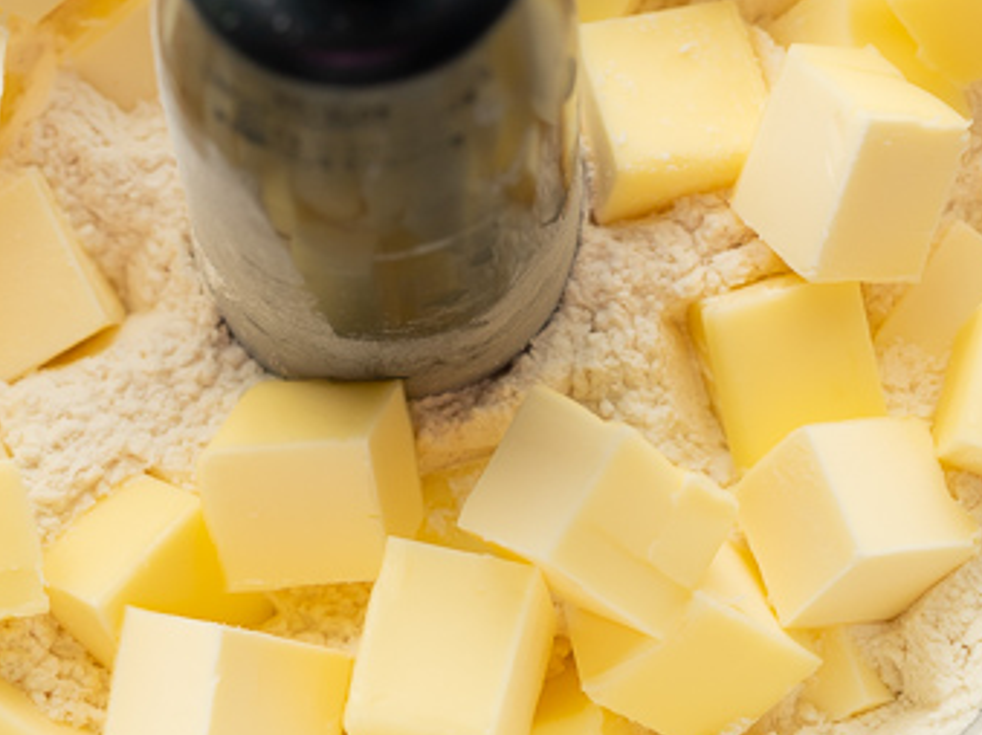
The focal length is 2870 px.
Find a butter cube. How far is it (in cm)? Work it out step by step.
Position in the image: (598, 513)
Endpoints: (496, 449), (702, 577)
Span in the image = sqrt((702 - 496)**2 + (577 - 449)**2) = 243 px
Actual span ~ 2.4 cm
Distance = focal length * actual span / span in the image = 2870 * 2.4 / 243 = 28.3 cm
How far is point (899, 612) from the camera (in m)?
0.292
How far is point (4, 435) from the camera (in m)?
0.305
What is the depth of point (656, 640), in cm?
28.4
